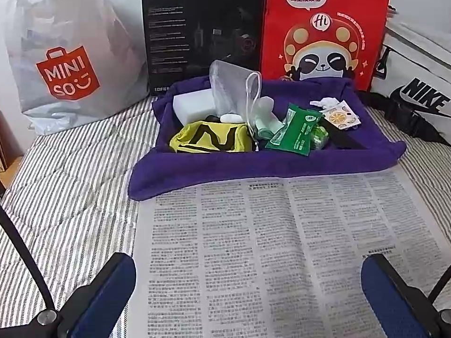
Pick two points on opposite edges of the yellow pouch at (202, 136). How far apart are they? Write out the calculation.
Actual span: about 10.9 cm
Opposite edges: (171, 137), (250, 135)
Span in the image = sqrt((250 - 171)^2 + (137 - 135)^2) = 79 px
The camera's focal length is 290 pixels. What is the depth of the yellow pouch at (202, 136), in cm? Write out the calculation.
Distance from the camera = focal length * actual span / span in the image = 290 * 10.9 / 79 = 40.0 cm
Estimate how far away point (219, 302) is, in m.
0.256
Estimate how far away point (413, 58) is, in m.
0.456
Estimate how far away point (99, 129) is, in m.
0.452
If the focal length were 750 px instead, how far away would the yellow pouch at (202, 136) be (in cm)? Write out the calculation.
Distance from the camera = focal length * actual span / span in the image = 750 * 10.9 / 79 = 103.5 cm
